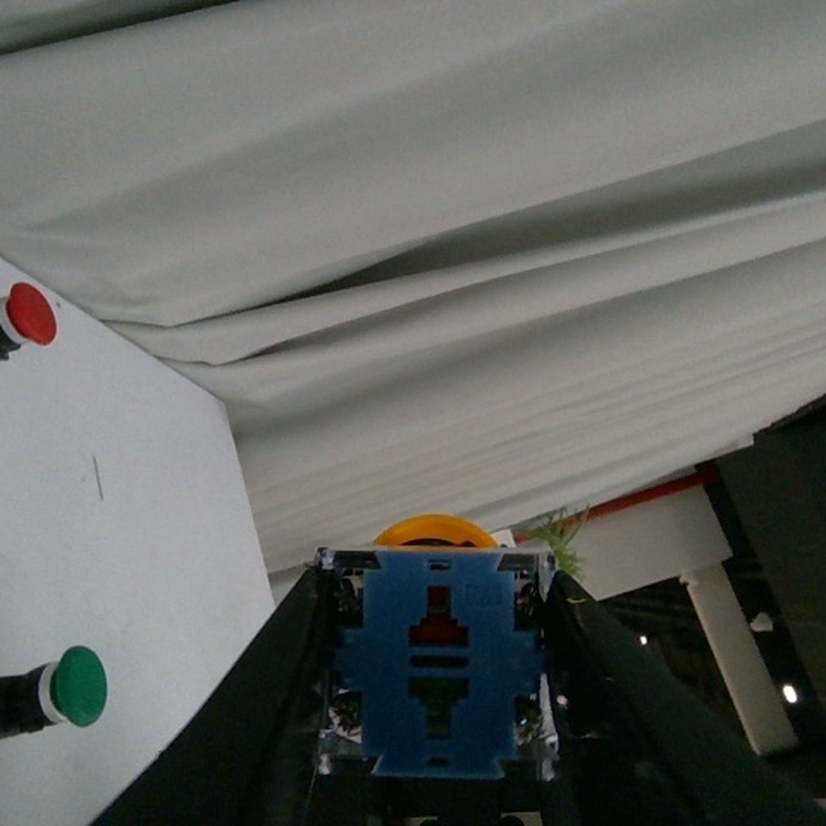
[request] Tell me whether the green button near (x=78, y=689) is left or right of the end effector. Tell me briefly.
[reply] Left, judging by the image.
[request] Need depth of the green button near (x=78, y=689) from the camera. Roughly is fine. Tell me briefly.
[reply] Estimated at 33 centimetres.
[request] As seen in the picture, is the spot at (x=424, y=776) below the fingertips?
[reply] Yes.
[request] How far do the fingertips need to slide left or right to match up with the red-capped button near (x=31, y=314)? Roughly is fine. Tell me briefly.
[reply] My estimate is 21 centimetres to the left.
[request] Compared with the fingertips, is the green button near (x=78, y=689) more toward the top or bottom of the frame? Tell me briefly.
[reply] The green button near (x=78, y=689) is nearer the bottom of the frame than the fingertips.
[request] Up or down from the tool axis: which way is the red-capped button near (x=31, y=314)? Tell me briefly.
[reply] You'd move down.
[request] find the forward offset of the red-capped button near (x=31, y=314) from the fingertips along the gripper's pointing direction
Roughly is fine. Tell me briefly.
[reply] Around 31 centimetres forward.
